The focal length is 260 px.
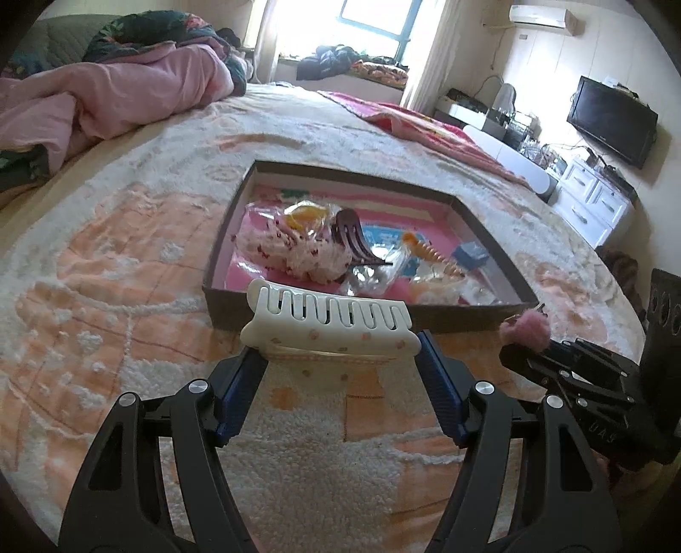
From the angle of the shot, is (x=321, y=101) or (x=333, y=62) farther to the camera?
(x=333, y=62)

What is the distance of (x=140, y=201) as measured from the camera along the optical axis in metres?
0.245

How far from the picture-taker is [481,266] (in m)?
0.302

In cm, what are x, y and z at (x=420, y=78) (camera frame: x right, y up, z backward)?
(85.1, 203.0, -210.8)

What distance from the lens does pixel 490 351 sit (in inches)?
7.93

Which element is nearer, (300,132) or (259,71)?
(300,132)

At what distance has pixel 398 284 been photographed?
213 millimetres

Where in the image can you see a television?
(613, 119)

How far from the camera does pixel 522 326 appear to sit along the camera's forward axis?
137 millimetres

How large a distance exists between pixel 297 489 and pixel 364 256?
0.595ft

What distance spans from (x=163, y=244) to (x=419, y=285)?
23.6cm

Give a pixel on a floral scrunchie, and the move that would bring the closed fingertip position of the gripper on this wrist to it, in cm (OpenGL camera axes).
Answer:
[294, 251], offset (-3.3, 4.9, -6.0)

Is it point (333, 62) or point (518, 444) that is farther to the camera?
point (333, 62)

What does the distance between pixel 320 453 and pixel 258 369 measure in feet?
0.216

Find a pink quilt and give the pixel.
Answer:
[98,102]

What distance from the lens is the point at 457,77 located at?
86.55 inches

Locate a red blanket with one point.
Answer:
(426, 128)

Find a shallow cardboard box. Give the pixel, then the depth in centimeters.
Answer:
(221, 247), 18.1 centimeters

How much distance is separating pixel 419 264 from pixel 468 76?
3.336 metres

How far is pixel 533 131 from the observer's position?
1.632 metres

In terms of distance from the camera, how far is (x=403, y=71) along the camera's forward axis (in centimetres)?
222.5

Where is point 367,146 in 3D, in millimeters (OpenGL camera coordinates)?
(66, 294, -567)
